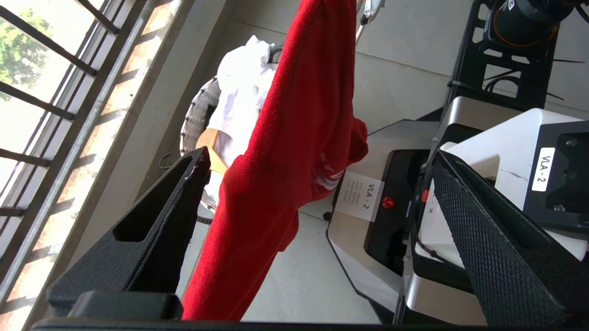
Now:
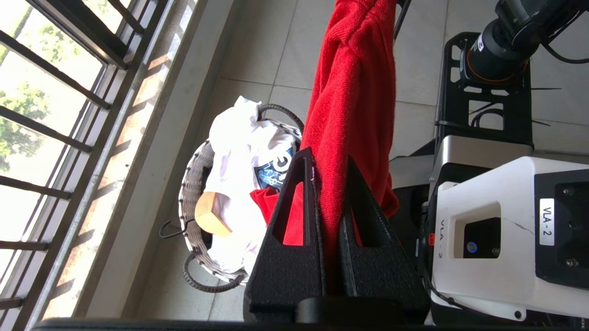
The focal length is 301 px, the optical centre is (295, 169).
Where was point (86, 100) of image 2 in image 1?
[94, 21]
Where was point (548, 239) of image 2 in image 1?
[540, 185]
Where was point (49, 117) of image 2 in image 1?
[55, 31]
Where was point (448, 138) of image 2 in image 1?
[458, 99]
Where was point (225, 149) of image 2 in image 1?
[232, 88]
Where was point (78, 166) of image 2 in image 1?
[83, 89]
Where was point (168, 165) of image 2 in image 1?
[173, 103]
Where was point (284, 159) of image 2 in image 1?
hidden
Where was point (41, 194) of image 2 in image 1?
[45, 110]
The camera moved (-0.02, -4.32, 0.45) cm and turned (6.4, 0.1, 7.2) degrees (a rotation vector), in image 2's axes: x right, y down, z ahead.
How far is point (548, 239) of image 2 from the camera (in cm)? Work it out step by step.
In image 1: (540, 185)
Lens distortion: small
With the camera's turn undone = (540, 185) rotated by (-6.4, -0.1, -7.2) degrees = (543, 188)
Parallax in y = 188 - 239 = -51 px
Pixels from centre = 188 - 169 = 19 px
Depth = (focal length × move down - pixels from centre × move ahead) / parallax = (301 × (-4.32) - 19 × 0.45) / (-51) = (-1300.32 - 8.55) / (-51) = -1308.87 / (-51) = 25.7 cm
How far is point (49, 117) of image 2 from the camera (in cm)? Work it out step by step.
In image 1: (55, 31)
Lens distortion: small
With the camera's turn undone = (55, 31) rotated by (-6.4, -0.1, -7.2) degrees = (50, 99)
Parallax in y = 99 - 117 = -18 px
Pixels from centre = 99 - 169 = -70 px
Depth = (focal length × move down - pixels from centre × move ahead) / parallax = (301 × (-4.32) - (-70) × 0.45) / (-18) = (-1300.32 - (-31.5)) / (-18) = -1268.82 / (-18) = 70.5 cm
